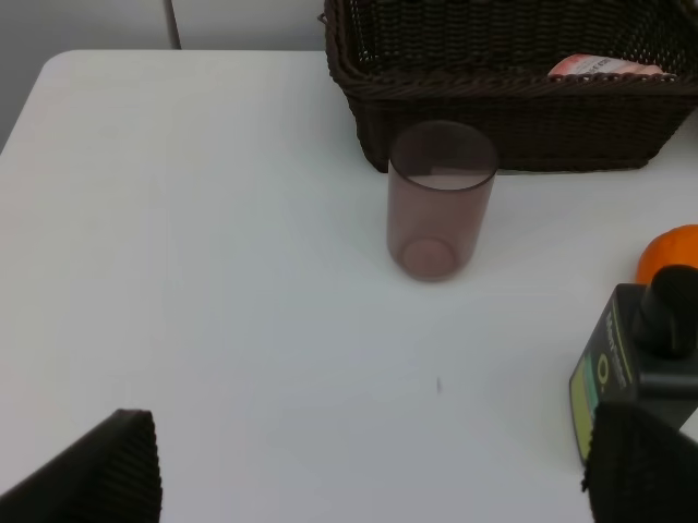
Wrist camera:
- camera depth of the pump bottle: Not in the image
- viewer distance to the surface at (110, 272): 47.2 centimetres
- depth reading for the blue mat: Not in this picture
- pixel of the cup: (440, 202)
